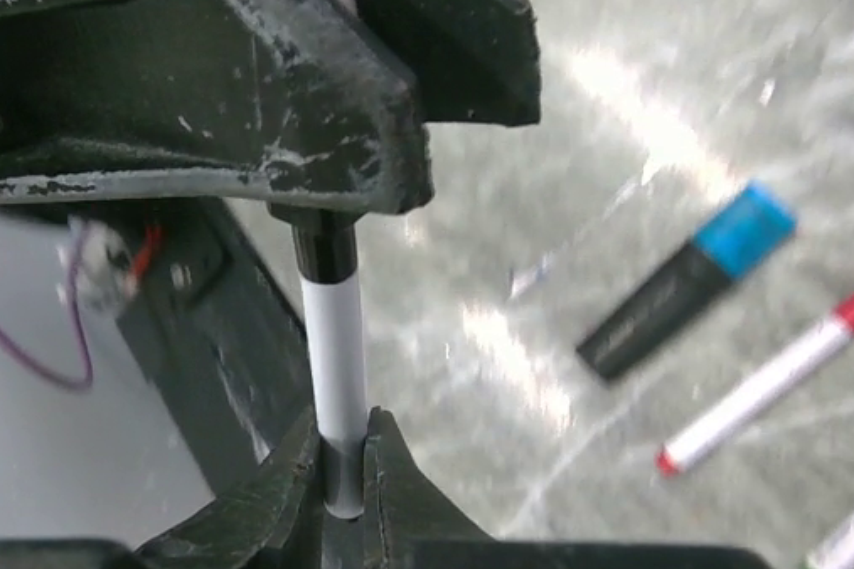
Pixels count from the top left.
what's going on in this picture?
a dark gripper is holding a white and black marker above a shiny grey surface, with a blue and black highlighter and a red and white marker lying nearby.

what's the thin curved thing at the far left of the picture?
a purple wire

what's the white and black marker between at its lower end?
the gripper's jaws

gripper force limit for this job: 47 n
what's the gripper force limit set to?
47 n

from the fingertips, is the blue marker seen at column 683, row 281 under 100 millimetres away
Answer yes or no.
No.

